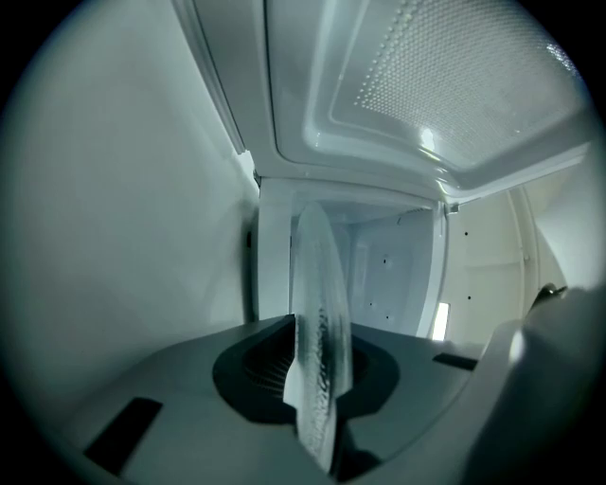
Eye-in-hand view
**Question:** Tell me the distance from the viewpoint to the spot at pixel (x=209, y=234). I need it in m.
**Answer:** 0.080 m.

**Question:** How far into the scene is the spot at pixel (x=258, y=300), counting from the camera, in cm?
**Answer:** 12.4 cm.

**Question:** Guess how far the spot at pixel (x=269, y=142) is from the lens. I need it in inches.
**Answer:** 2.8 in.

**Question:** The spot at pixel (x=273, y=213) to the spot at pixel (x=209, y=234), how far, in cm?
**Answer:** 5.7 cm.

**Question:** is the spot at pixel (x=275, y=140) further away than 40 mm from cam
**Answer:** Yes.

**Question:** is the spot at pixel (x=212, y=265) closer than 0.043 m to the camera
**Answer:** No.

